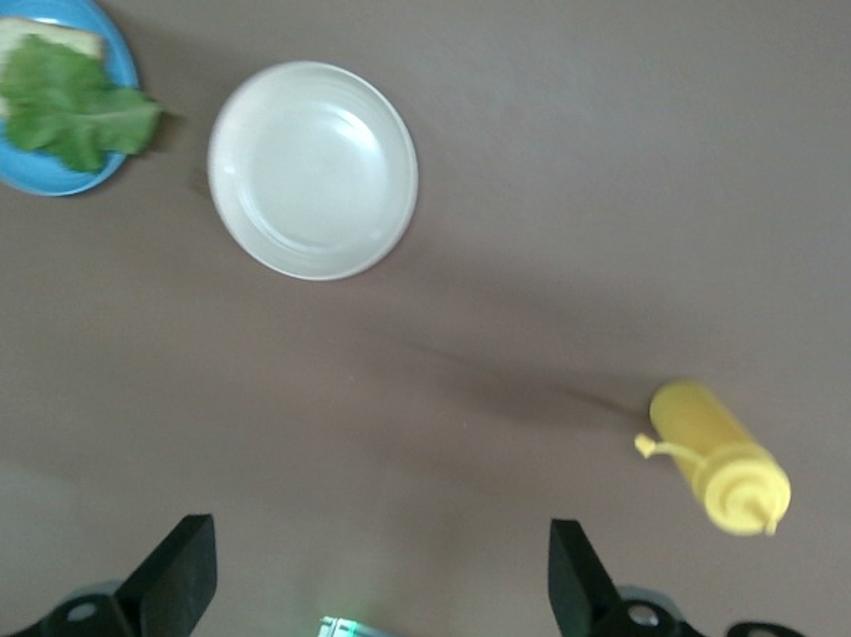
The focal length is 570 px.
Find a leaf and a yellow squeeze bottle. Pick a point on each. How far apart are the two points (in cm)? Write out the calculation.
Leaf: pixel (69, 114), depth ≈ 53.4 cm
Yellow squeeze bottle: pixel (739, 484), depth ≈ 41.6 cm
Gap across the image ≈ 65.1 cm
Depth gap = 53.4 - 41.6 = 11.8 cm
Total distance = √(gap across the image² + depth gap²) = √(65.1² + 11.8²) = 66.2 cm
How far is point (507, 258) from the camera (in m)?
0.56
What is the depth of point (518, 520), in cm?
63.8
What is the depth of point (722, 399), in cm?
57.4
